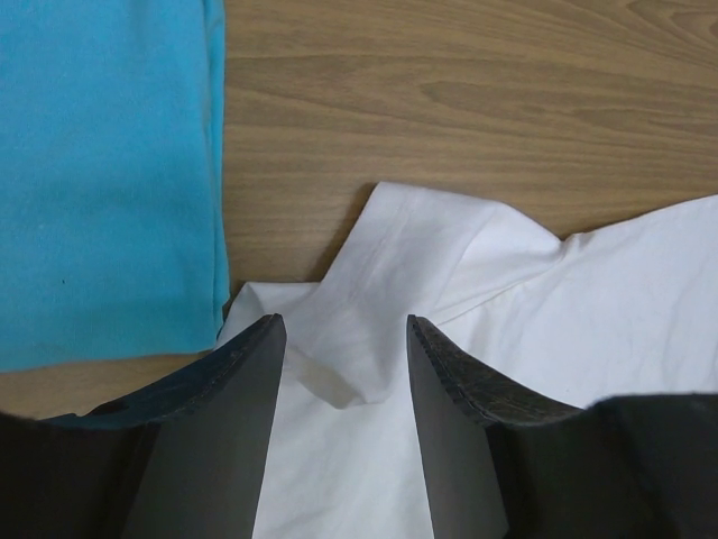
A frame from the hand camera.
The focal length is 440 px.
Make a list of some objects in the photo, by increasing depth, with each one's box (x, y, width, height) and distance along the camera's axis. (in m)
1. blue folded cloth: [0, 0, 229, 371], 0.169 m
2. white cloth: [219, 184, 499, 355], 0.311 m

